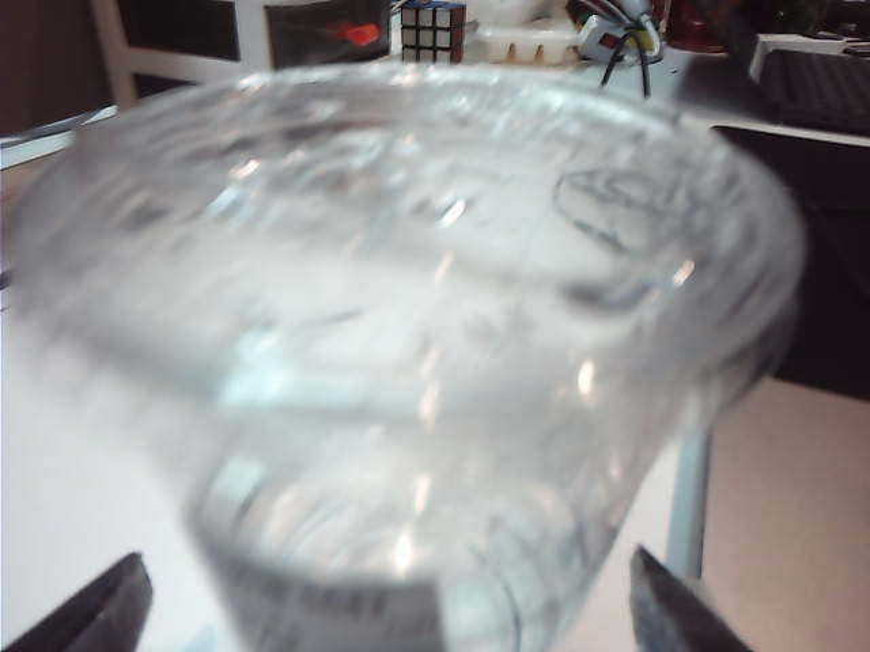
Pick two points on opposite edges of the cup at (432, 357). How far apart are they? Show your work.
Real span ≈ 29.5 cm
Endpoints: (26, 357), (778, 357)
Apparent span = 778 − 26 = 752 px
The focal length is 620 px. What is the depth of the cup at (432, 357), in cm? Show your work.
Depth = focal length × real span ÷ apparent span = 620 × 29.5 ÷ 752 = 24.3 cm
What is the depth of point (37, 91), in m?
0.404
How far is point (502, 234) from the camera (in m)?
0.347
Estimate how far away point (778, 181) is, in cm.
41.3
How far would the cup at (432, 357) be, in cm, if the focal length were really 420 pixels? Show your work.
Depth = focal length × real span ÷ apparent span = 420 × 29.5 ÷ 752 = 16.5 cm
